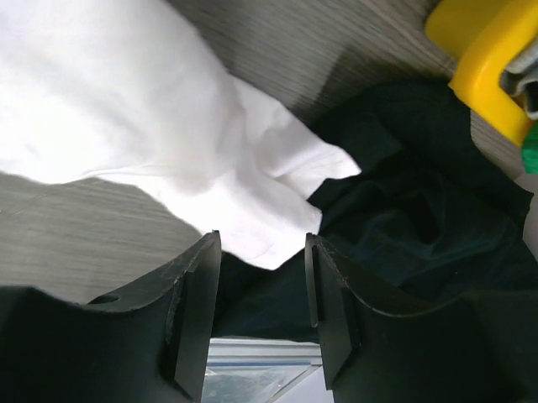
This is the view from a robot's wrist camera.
Question: hey which is nearer the gripper tips, the yellow bin located at (482, 33) or the cloth located at (116, 94)?
A) the yellow bin
B) the cloth
Answer: B

